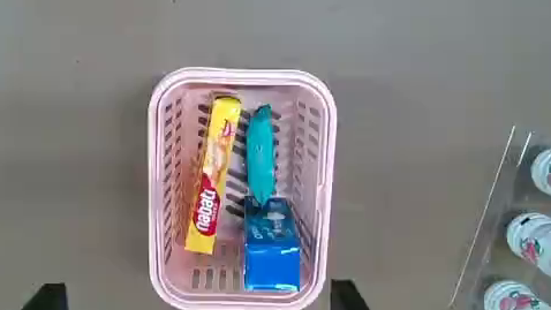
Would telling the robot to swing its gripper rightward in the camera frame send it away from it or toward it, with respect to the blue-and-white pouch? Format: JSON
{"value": "toward it"}
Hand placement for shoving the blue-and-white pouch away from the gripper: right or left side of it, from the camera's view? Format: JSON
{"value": "left"}
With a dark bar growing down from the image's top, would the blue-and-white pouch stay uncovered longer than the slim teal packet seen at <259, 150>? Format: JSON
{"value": "yes"}
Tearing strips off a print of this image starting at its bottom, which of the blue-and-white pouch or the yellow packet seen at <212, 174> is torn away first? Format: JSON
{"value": "the blue-and-white pouch"}
